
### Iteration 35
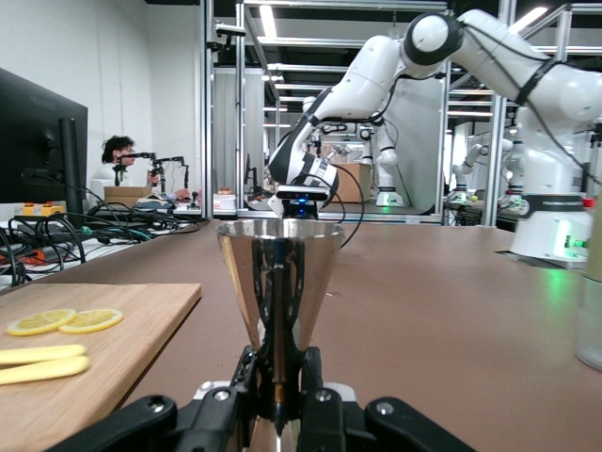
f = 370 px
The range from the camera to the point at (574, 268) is 758 mm.

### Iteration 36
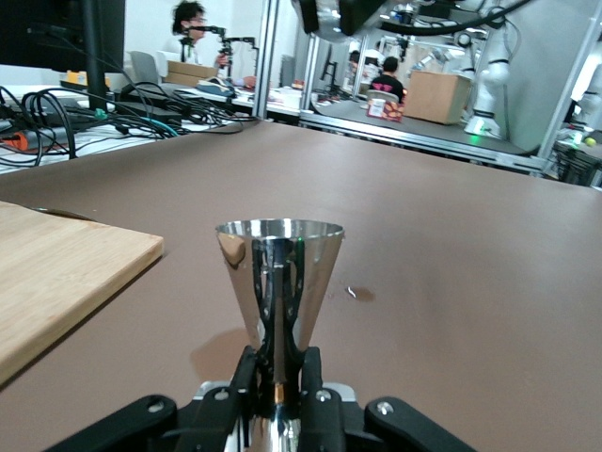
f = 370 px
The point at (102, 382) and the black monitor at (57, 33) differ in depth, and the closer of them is the point at (102, 382).
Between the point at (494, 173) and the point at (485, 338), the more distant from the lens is the point at (494, 173).
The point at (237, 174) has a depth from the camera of 664 mm.

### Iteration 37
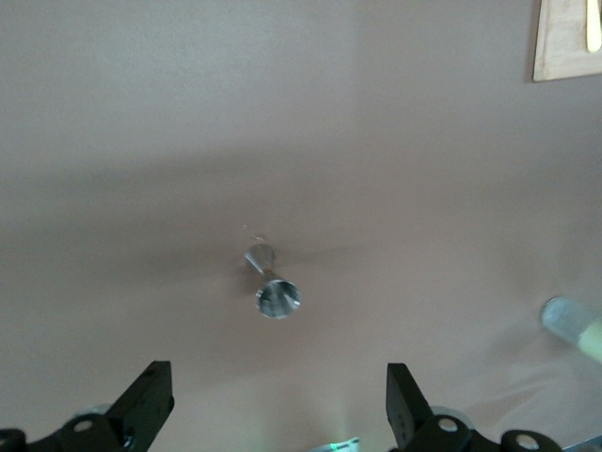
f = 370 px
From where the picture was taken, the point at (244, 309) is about 523 mm away.
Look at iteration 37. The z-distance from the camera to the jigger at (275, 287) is 412 mm.
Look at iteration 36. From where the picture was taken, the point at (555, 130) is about 1681 mm away.
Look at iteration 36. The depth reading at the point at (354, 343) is 285 mm.
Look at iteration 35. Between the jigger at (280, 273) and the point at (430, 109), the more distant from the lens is the point at (430, 109).
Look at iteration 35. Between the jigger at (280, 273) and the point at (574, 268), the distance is 865 mm.
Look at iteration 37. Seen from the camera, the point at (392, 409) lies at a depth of 138 mm.
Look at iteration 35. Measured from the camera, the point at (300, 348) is 129 mm away.
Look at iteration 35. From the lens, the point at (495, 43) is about 758 mm away.
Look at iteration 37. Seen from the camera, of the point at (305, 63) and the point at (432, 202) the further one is the point at (432, 202).
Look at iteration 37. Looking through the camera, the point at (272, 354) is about 563 mm away.
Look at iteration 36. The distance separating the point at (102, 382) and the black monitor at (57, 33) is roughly 915 mm.
